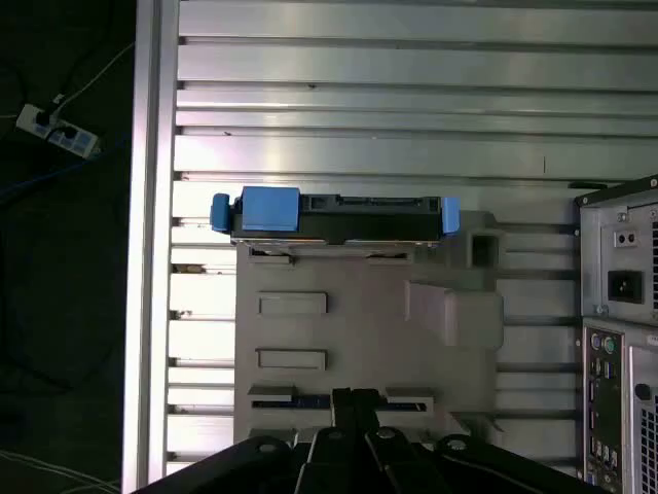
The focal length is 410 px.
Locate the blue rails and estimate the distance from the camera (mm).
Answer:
(269,209), 189 mm

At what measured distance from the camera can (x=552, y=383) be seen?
343 millimetres

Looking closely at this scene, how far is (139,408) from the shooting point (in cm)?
34.1

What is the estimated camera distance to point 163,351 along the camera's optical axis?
1.126 ft

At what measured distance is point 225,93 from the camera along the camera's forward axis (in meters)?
0.352

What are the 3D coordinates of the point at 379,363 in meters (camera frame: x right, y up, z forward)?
(0.044, -0.092, 0.335)

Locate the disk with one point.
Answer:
(339, 215)

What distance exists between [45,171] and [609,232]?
4.454ft

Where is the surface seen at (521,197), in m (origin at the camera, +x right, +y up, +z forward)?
(0.167, 0.047, 0.347)

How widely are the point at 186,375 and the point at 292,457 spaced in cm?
26.5

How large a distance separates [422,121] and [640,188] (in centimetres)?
16.7

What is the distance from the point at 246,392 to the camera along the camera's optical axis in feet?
1.095

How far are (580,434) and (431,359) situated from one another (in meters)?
0.144

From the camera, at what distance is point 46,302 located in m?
1.164

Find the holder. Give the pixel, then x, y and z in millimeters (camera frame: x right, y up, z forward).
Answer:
(360, 320), at (28, -57, 335)

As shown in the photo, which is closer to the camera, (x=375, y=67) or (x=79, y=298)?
(x=375, y=67)

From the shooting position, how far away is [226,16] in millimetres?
353

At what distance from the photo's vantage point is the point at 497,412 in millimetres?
342

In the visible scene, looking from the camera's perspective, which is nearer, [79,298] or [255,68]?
[255,68]

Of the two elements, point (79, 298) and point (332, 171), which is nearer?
point (332, 171)
